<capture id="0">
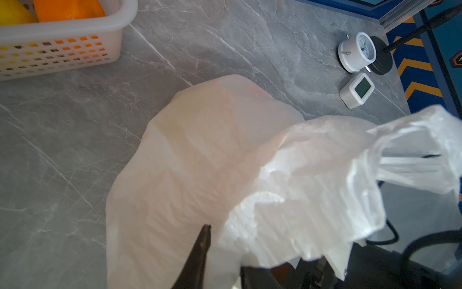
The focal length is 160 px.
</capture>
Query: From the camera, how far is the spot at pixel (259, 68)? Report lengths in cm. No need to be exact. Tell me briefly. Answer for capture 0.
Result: 34 centimetres, roughly.
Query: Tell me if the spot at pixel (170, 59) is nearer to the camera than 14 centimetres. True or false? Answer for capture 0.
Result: false
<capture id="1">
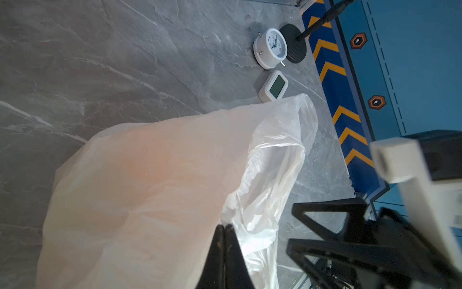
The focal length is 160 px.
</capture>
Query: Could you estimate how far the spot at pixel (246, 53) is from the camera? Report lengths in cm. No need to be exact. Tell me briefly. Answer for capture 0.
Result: About 34 centimetres.
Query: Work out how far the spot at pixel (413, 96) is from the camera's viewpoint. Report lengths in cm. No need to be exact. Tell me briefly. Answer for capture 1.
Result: Around 47 centimetres.
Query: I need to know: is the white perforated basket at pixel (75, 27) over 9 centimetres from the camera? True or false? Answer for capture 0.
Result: true
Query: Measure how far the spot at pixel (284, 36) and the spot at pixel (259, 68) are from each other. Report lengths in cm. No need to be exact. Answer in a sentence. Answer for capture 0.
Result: I'd say 12 centimetres.
